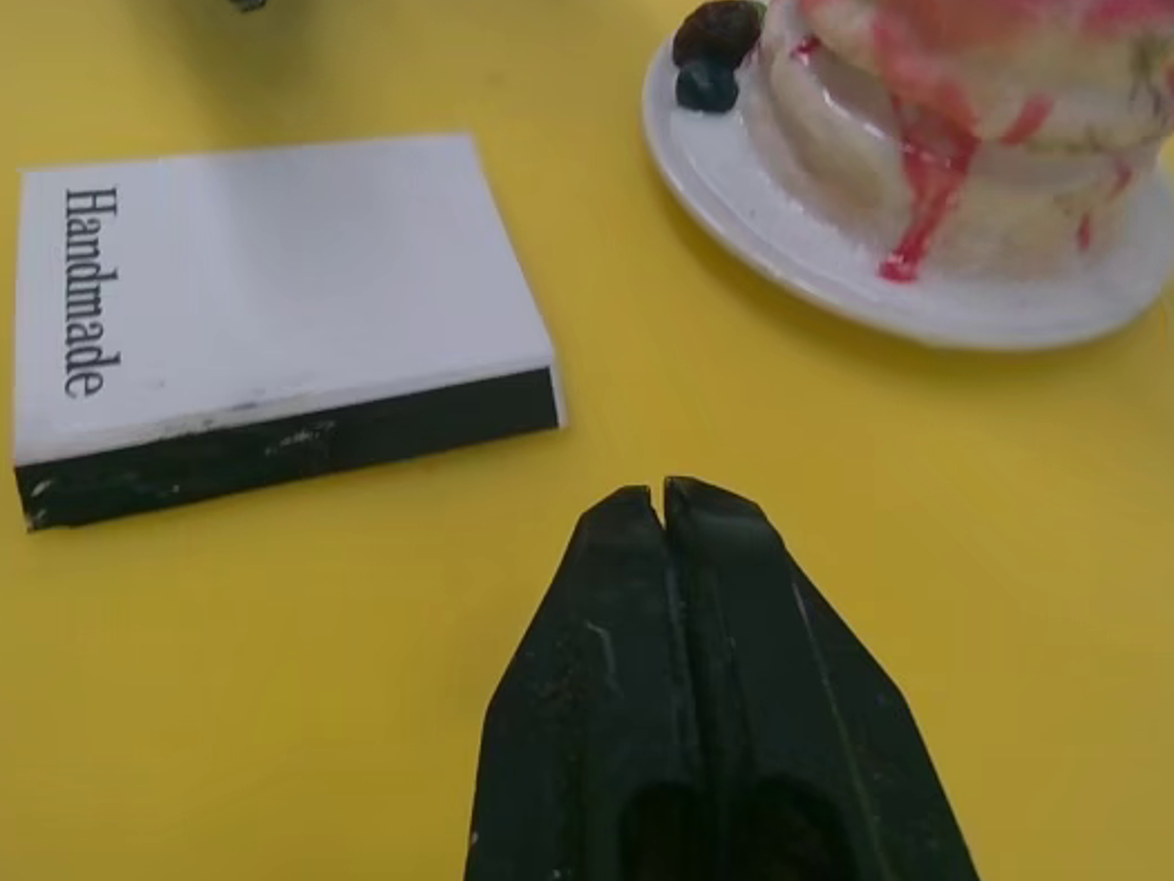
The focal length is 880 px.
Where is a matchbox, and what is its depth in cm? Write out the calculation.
Position in the image: (256, 323)
Opposite edges: (17, 352), (531, 295)
Size in pixels = sqrt((531 - 17)^2 + (352 - 295)^2) = 517 px
Real size ≈ 8.0 cm
Distance = focal length * real size / size in pixels = 880 * 8.0 / 517 = 13.6 cm
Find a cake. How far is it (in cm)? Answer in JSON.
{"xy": [1025, 68], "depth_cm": 14.3}
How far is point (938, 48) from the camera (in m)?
0.148
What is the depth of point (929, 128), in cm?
15.6
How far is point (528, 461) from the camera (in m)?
0.140
